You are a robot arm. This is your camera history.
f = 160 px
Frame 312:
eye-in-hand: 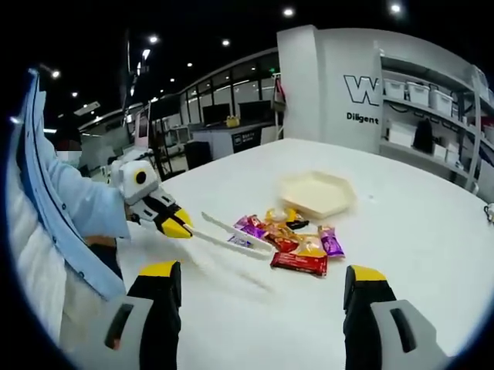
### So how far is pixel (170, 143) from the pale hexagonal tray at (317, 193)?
4.784 m

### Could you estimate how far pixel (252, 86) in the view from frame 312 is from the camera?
3.374 m

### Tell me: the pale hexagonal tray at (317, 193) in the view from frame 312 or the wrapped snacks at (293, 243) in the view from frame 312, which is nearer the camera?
the wrapped snacks

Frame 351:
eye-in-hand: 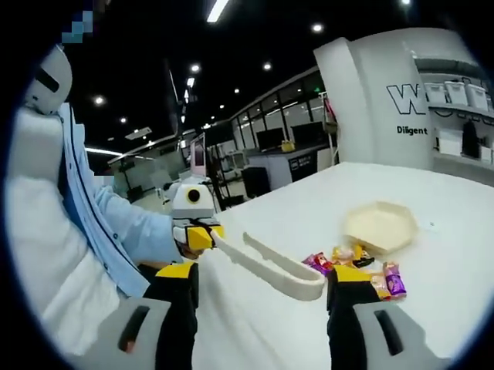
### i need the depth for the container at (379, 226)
0.334 m

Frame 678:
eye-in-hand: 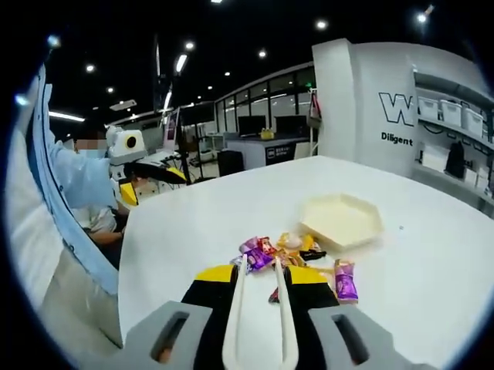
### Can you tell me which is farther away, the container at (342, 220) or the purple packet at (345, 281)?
the container

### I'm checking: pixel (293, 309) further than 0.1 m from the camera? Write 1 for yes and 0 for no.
0

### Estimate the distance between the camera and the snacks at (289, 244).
0.288 m

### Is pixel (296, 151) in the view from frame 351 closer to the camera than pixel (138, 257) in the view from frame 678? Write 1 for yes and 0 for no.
0

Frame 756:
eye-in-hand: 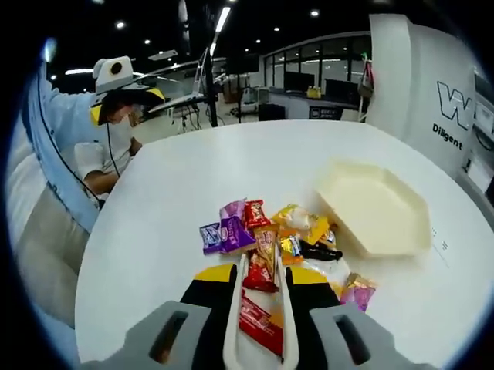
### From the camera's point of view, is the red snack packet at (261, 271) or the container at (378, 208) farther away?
the container

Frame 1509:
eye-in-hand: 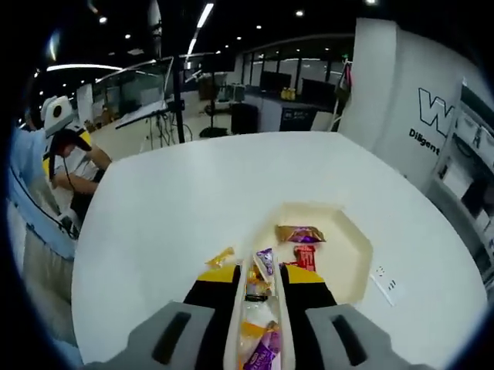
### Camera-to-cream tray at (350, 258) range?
0.234 m

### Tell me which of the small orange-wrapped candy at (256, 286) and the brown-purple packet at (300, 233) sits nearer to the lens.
the small orange-wrapped candy

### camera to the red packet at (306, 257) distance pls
0.226 m

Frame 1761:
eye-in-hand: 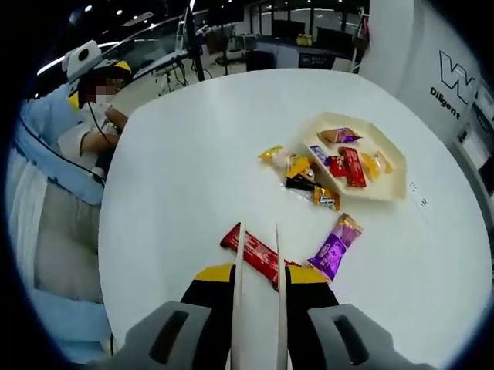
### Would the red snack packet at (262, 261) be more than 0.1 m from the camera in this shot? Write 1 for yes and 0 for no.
1

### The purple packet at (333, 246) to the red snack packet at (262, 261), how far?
0.080 m

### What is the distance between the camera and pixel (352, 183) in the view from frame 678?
0.580 m

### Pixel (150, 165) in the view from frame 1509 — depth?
0.430 m

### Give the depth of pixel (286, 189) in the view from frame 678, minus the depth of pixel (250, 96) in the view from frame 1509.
-1.811 m

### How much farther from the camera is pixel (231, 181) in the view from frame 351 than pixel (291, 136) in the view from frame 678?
2.008 m

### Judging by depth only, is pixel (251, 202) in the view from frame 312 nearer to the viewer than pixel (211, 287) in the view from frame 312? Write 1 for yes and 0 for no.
0

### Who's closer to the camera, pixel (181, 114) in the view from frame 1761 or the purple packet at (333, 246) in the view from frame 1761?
the purple packet at (333, 246) in the view from frame 1761

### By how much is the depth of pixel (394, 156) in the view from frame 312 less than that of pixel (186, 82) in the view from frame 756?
2.167 m

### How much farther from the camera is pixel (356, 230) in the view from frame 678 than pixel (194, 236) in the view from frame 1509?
0.050 m

